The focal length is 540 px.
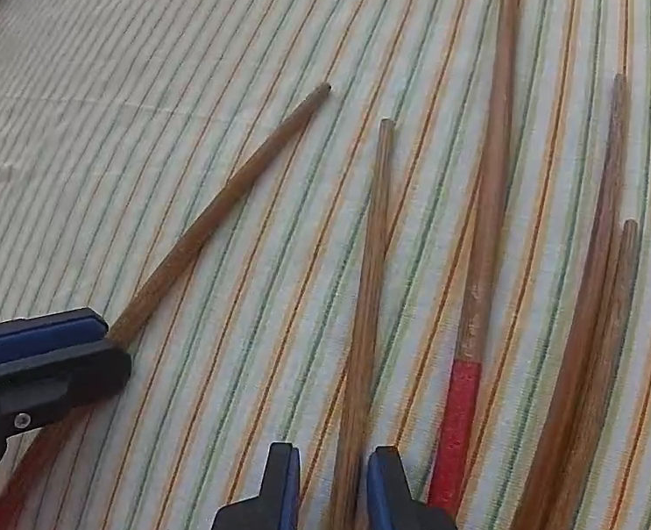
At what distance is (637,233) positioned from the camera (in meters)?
0.122

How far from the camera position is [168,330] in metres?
0.154

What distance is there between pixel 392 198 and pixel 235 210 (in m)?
0.048

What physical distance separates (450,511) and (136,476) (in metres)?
0.089

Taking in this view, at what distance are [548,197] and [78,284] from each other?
151 mm

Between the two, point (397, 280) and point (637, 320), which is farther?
point (397, 280)

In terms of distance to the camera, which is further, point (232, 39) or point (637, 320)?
point (232, 39)

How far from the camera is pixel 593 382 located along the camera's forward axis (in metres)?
0.112

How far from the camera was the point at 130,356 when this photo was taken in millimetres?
149

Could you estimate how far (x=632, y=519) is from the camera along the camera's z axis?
0.326 ft

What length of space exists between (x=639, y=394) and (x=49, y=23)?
314 mm

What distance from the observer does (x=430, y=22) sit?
0.167m

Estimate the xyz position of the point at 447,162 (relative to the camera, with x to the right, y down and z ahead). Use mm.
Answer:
(34, -29, 146)

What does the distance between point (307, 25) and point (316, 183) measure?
2.71 inches

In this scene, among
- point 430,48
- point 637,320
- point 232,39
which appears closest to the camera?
point 637,320

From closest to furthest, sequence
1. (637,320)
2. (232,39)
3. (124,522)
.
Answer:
(637,320) → (124,522) → (232,39)

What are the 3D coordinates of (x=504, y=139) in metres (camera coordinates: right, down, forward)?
(0.049, -0.035, 0.140)

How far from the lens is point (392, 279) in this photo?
0.455 feet

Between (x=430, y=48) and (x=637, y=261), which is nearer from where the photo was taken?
(x=637, y=261)

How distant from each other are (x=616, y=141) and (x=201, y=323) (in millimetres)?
129

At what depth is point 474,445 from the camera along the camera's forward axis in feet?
0.386

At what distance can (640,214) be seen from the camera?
124 mm

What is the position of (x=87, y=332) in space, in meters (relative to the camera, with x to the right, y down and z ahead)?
(-0.071, 0.019, 0.150)
